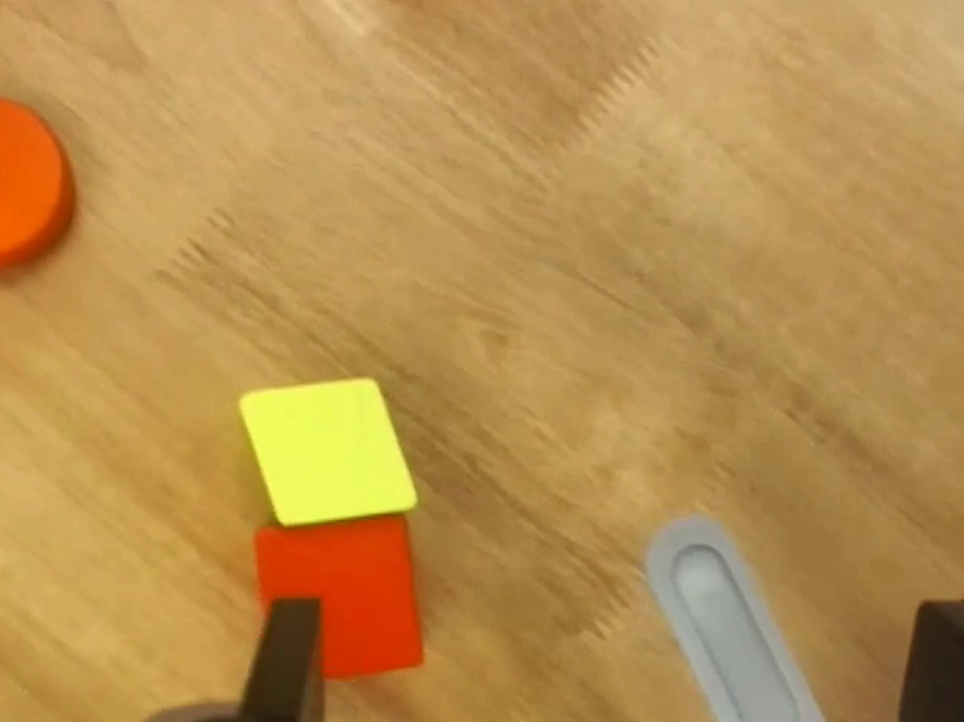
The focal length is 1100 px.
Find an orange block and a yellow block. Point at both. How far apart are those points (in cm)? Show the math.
Orange block: at (340, 564), depth ≈ 22.9 cm
Yellow block: at (320, 429), depth ≈ 22.4 cm
Offset across the image ≈ 2.8 cm
Depth offset = 22.9 − 22.4 = 0.5 cm
Distance = √(offset across the image² + depth offset²) = √(2.8² + 0.5²) = 2.8 cm
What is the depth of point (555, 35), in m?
0.26
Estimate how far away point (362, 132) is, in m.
0.26
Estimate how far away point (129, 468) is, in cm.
25.3
